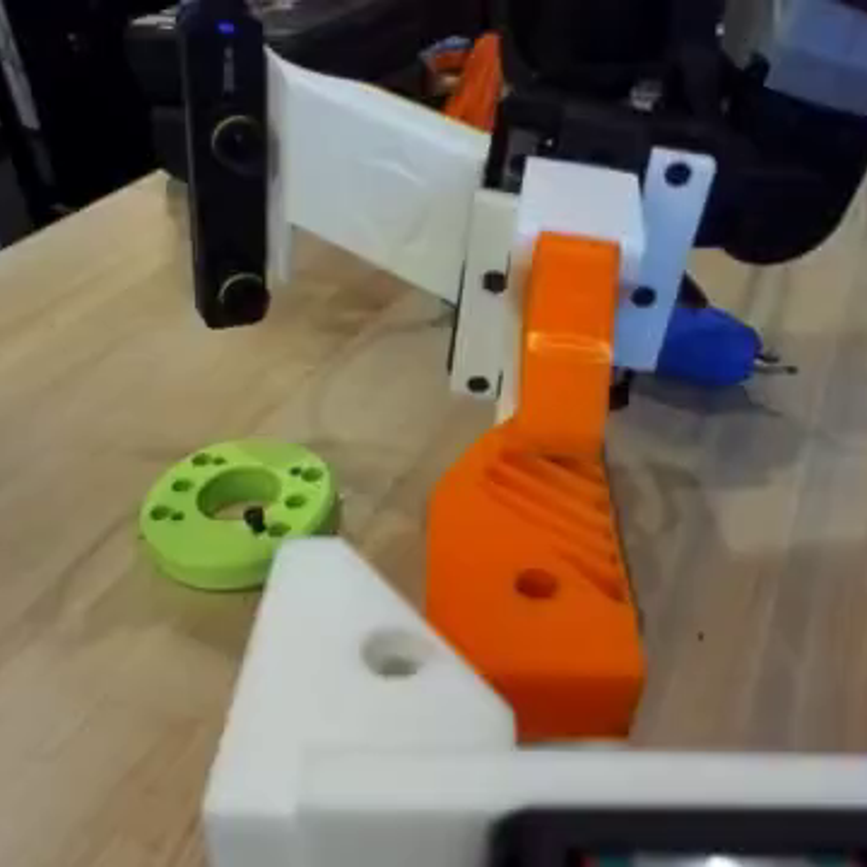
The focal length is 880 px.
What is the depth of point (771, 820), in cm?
9.9
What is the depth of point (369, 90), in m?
0.302
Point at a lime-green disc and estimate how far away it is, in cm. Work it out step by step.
Position in the image: (205, 543)
Endpoints: (140, 515), (338, 515)
Apparent size = 338 - 140 = 198 px
True size ≈ 8.7 cm
Distance from the camera = focal length × true size / apparent size = 880 × 8.7 / 198 = 38.7 cm
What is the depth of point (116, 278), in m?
0.621
